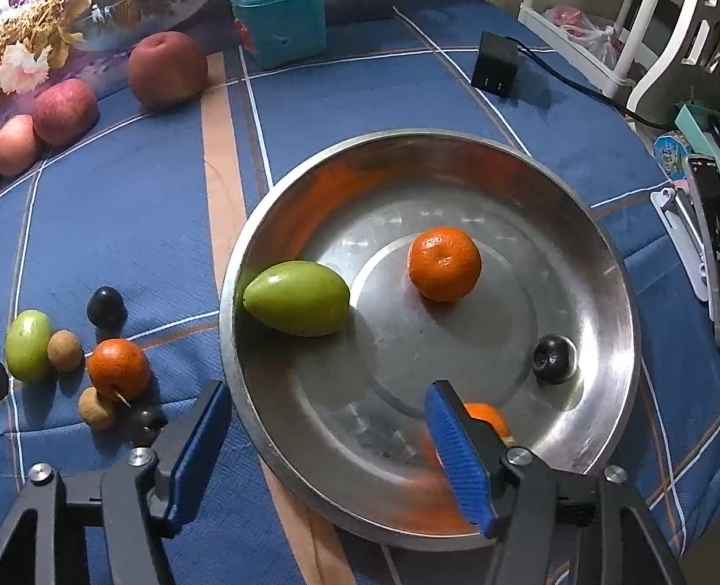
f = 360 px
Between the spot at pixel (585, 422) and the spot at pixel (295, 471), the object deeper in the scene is the spot at pixel (585, 422).
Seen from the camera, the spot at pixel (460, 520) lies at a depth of 14 cm.
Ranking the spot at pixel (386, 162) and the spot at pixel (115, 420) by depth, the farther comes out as the spot at pixel (386, 162).
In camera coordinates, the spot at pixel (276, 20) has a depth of 24 cm.
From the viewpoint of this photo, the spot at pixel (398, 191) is 22 cm away.
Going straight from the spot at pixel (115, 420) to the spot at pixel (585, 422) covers 27 cm.
